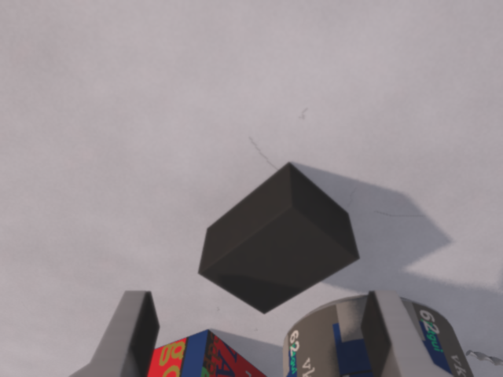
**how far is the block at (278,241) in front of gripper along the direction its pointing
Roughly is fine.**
1cm

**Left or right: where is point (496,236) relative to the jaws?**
right

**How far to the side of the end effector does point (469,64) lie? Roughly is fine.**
5cm right

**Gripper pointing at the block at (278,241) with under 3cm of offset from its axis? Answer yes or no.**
yes

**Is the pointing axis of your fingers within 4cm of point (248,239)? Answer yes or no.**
yes

